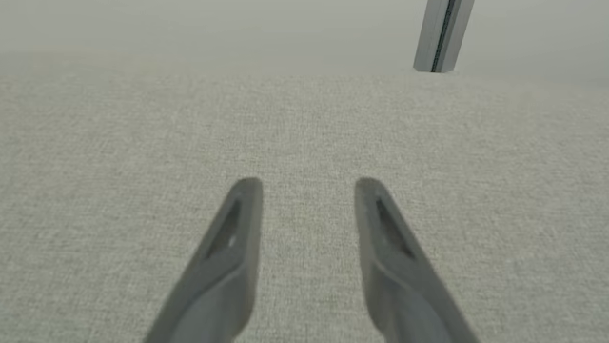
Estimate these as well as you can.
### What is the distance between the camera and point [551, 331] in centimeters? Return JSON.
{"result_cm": 19.1}

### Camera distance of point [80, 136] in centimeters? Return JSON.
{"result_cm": 29.4}

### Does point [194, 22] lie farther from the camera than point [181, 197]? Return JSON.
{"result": true}

